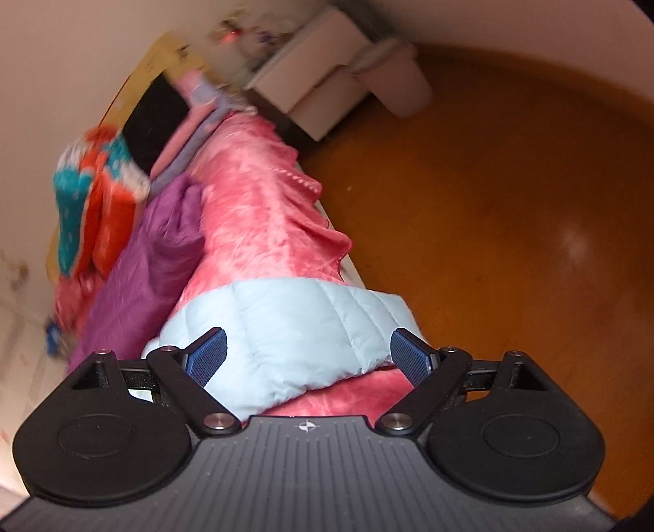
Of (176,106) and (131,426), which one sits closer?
(131,426)

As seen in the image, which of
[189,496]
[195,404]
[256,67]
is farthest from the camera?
[256,67]

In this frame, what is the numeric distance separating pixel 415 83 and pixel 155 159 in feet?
3.621

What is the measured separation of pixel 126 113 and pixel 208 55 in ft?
1.754

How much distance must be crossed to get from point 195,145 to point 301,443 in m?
1.257

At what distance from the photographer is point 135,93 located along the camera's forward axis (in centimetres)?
115.4

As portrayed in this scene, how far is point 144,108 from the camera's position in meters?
1.048

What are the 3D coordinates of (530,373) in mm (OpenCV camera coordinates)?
(63, 32, 70)

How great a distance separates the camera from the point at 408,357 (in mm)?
109

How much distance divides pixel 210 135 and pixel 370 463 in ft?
4.143

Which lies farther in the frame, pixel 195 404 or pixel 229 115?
pixel 229 115

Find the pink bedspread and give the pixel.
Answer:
[262, 204]

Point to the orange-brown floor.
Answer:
[511,204]

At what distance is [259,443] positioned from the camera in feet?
0.166

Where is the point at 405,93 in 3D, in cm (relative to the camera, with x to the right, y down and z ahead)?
(32.6, -66.8, 99.3)

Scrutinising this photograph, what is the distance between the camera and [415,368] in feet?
0.338

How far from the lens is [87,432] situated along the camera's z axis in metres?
0.041

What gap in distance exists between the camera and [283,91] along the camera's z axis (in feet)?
3.790

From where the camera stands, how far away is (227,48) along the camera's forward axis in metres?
1.231

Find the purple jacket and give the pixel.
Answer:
(139, 262)
